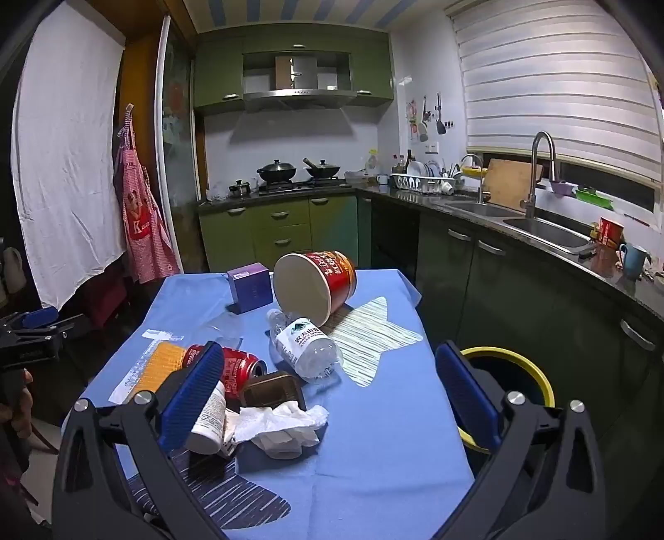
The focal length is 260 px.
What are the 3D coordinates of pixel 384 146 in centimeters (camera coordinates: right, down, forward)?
(53.8, -123.8, 224.5)

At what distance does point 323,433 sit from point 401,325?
0.805 ft

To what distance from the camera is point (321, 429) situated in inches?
10.28

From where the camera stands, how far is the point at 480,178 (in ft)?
4.37

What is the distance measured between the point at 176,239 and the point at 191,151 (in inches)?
34.67

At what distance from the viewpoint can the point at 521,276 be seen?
2.147ft

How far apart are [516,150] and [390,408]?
153.5 centimetres

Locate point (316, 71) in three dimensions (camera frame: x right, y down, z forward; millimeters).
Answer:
(-113, -1741, 1706)

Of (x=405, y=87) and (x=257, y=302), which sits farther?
(x=405, y=87)

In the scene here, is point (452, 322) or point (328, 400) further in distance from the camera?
point (452, 322)

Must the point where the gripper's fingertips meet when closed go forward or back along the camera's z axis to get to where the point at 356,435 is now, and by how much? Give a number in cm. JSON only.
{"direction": "forward", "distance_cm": 12.1}

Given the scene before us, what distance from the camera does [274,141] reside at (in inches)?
83.38

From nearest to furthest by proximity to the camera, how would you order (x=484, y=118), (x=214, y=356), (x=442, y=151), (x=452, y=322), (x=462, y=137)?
(x=214, y=356) < (x=452, y=322) < (x=484, y=118) < (x=462, y=137) < (x=442, y=151)

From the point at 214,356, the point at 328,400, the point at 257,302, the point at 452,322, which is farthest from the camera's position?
the point at 452,322

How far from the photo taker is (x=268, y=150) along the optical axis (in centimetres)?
213.9

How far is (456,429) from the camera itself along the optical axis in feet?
0.78

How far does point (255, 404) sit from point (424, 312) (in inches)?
47.52

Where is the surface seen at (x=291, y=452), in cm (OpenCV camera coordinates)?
(-4.0, 19.4, 22.5)

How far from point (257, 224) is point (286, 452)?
5.990 feet

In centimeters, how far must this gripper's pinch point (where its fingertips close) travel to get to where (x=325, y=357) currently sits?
20.3

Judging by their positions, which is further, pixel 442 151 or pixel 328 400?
pixel 442 151

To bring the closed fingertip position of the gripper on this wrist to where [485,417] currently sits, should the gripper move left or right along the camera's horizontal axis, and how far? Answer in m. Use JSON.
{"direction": "right", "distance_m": 0.048}

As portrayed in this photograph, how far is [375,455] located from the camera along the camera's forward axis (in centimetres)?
22.4

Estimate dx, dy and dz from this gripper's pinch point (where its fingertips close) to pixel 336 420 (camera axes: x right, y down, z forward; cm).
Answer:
(0.8, 14.1, 14.2)

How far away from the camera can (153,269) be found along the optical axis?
3.975 feet

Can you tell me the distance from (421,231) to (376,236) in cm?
56.5

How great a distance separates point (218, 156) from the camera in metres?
2.04
